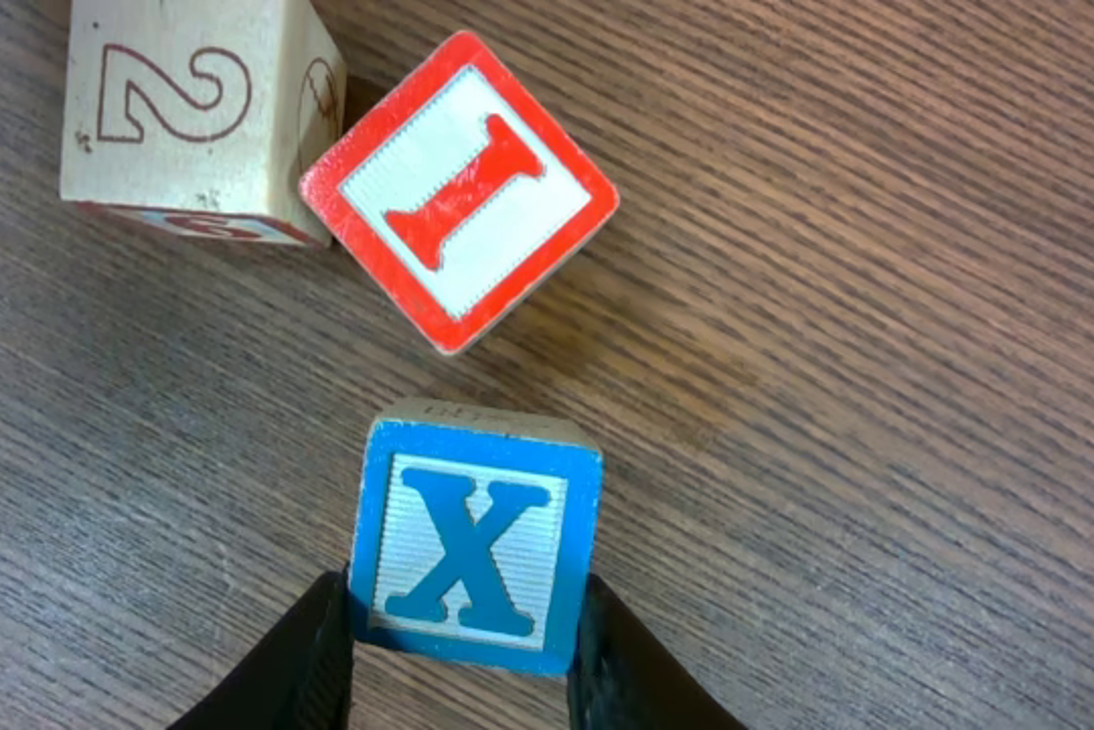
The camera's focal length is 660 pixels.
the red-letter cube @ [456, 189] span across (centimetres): 2.9
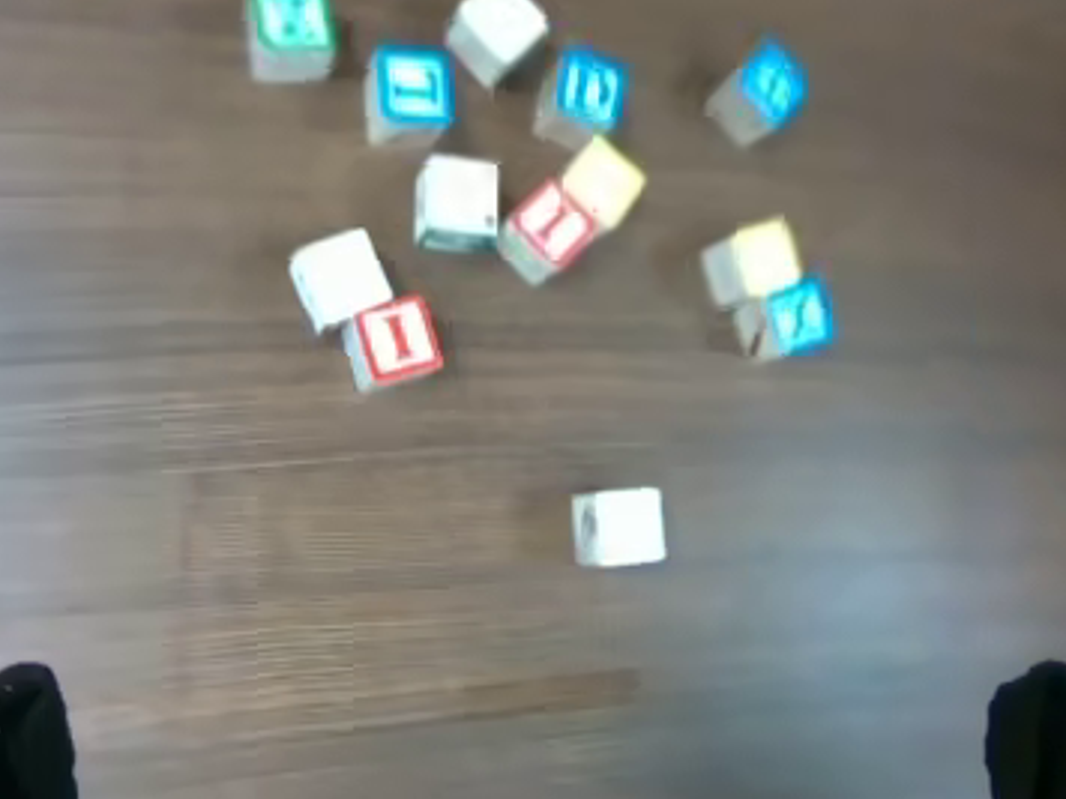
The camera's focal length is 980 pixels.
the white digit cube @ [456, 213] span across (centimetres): 3.4
